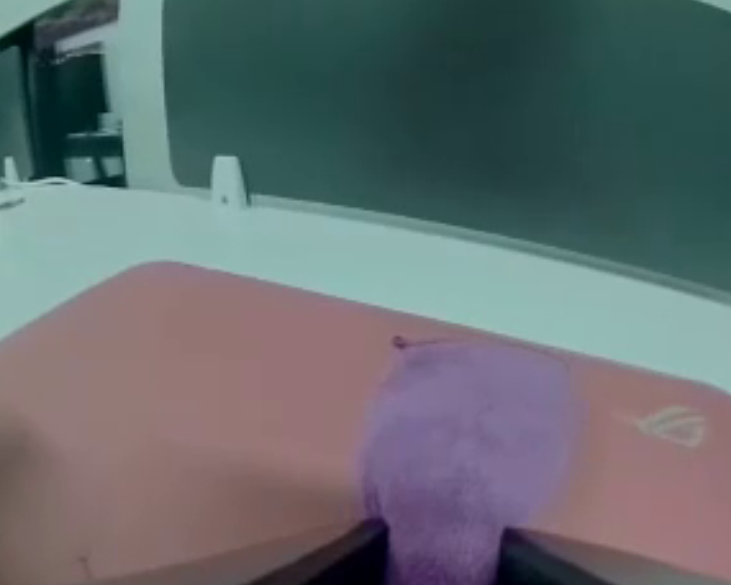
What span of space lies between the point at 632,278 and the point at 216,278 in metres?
0.354

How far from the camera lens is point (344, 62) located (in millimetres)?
335

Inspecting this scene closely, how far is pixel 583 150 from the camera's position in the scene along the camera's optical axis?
28.2 cm

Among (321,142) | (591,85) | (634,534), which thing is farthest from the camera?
(321,142)

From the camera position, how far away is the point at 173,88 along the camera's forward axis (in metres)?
0.420

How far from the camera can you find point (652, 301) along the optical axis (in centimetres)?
27.0

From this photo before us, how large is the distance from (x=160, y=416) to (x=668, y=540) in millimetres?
210

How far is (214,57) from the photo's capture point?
38.3 centimetres

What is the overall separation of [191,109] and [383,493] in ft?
1.513

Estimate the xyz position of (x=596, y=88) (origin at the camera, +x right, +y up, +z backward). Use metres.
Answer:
(0.175, 0.169, -0.258)

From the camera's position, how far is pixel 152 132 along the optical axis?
0.808 m

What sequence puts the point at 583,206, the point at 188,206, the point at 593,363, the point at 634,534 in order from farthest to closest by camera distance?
the point at 188,206 > the point at 583,206 > the point at 593,363 > the point at 634,534

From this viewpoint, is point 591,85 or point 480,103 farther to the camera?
point 480,103

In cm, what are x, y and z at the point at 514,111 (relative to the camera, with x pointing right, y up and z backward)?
(11.8, 15.4, -29.4)

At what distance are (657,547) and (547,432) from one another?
0.212 feet

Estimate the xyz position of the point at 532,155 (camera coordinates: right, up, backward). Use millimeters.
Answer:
(137, 120, -303)

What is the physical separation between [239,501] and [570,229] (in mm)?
323

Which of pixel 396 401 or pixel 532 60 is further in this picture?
pixel 532 60

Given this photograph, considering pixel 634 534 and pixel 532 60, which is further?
pixel 532 60

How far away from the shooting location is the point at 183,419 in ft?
0.519

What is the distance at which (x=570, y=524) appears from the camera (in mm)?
109

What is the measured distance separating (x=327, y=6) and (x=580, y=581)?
417 millimetres

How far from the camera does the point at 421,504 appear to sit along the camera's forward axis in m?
0.097
